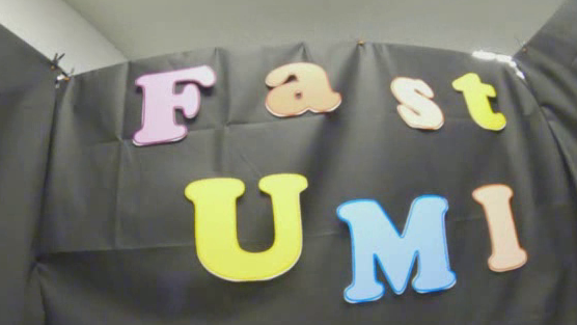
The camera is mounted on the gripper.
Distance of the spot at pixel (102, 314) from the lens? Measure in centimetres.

Roughly 58.4 cm from the viewpoint.

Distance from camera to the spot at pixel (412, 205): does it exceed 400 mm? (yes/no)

Yes

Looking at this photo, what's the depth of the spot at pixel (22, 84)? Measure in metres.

Depth: 0.690 m.

